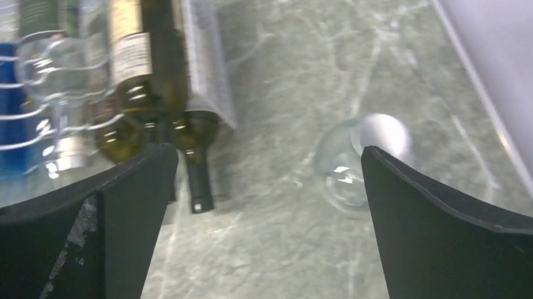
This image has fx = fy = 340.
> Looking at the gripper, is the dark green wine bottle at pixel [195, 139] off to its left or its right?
left
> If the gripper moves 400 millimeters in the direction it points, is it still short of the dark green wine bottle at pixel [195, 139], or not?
no
